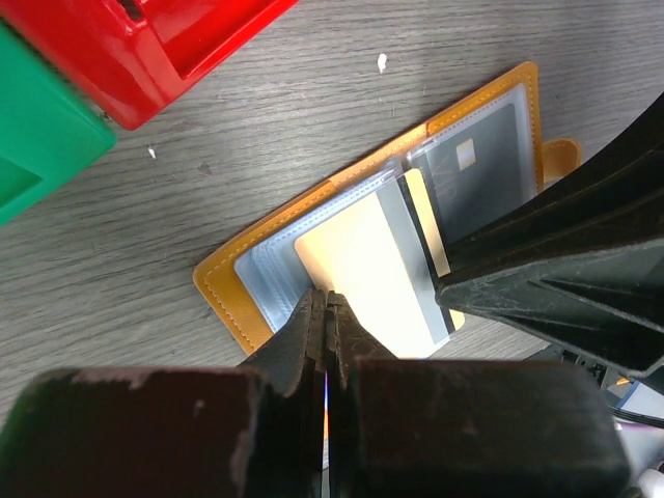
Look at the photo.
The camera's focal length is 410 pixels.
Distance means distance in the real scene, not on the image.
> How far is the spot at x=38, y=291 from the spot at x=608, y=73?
I get 10.0 in.
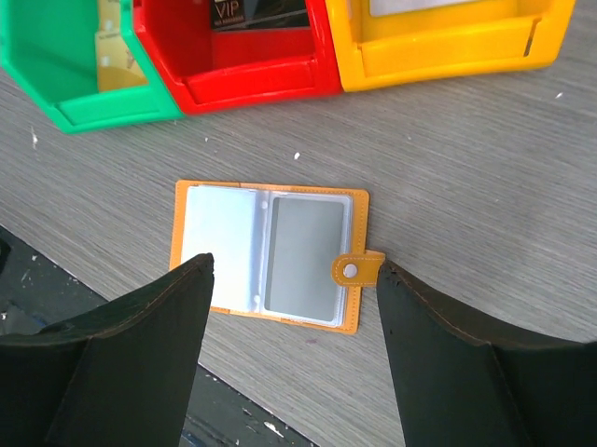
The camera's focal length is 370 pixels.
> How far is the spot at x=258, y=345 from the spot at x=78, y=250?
I get 7.9 in.
